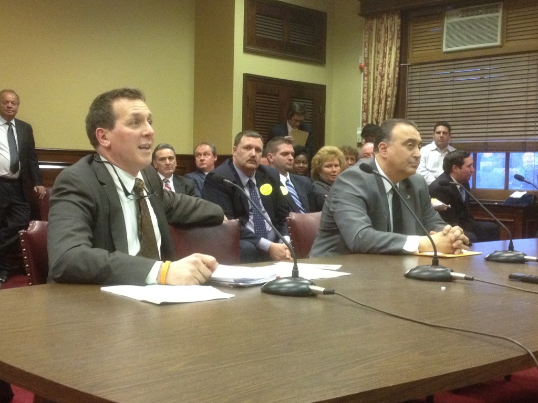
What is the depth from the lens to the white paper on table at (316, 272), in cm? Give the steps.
Edges: (277, 269), (350, 273)
Real size parallel to the image plane ≈ 21.6 cm
Size in the image = √((350 - 277)² + (273 - 269)²) = 73 px
Focal length ≈ 650 px
Depth = focal length · real size / size in the image = 650 · 21.6 / 73 = 192.3 cm
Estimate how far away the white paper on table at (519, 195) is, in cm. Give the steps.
Edges: (509, 197), (526, 192)
Real size parallel to the image plane ≈ 17.3 cm
Size in the image = √((526 - 509)² + (197 - 192)²) = 18 px
Depth = focal length · real size / size in the image = 650 · 17.3 / 18 = 624.7 cm
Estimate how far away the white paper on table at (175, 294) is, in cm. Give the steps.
Edges: (115, 294), (234, 295)
Real size parallel to the image plane ≈ 27.9 cm
Size in the image = √((234 - 115)² + (295 - 294)²) = 119 px
Depth = focal length · real size / size in the image = 650 · 27.9 / 119 = 152.4 cm
